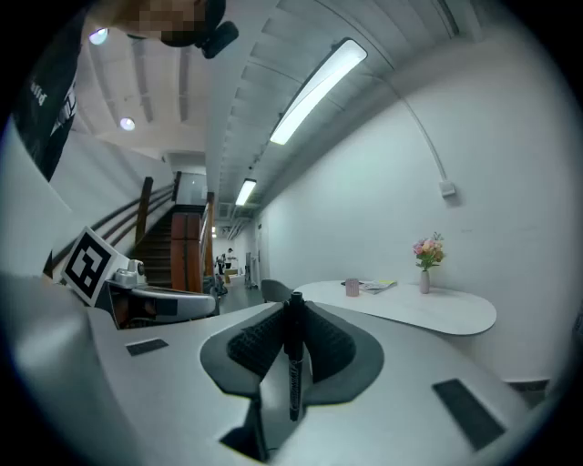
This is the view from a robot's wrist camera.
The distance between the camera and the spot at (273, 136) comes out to 1.4 meters.
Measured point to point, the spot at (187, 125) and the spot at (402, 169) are 4.8 meters apart.
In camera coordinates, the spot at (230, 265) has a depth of 4.9 meters.
